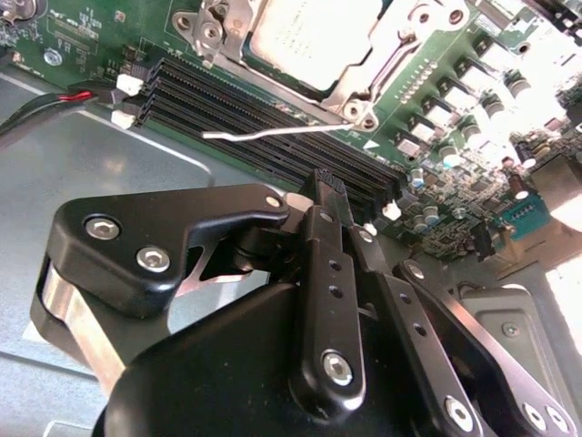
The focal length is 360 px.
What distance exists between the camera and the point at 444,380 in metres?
0.071

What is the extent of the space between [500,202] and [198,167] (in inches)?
6.76

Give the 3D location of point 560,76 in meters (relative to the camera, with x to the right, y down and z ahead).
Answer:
(0.114, -0.059, 0.149)

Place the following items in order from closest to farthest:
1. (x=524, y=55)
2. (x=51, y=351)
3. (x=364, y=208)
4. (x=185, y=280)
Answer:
(x=185, y=280) → (x=51, y=351) → (x=524, y=55) → (x=364, y=208)

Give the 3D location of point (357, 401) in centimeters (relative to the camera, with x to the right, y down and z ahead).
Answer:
(1.2, 3.1, 6.1)

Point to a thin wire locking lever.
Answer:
(273, 133)

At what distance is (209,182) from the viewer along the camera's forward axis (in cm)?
19.6

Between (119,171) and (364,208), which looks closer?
(119,171)

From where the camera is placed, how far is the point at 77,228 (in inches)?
2.84

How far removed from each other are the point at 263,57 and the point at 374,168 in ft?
0.266

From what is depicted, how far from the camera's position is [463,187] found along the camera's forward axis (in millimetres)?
198

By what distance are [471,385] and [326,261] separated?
1.96 inches

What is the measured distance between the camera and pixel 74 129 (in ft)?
0.571

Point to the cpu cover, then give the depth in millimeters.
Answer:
(363, 87), 156 millimeters

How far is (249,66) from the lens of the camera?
0.156 metres

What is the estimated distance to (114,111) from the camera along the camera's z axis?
0.167 m

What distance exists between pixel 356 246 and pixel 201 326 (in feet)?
0.216

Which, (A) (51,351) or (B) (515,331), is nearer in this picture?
(A) (51,351)

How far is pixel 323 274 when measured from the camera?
0.089 metres
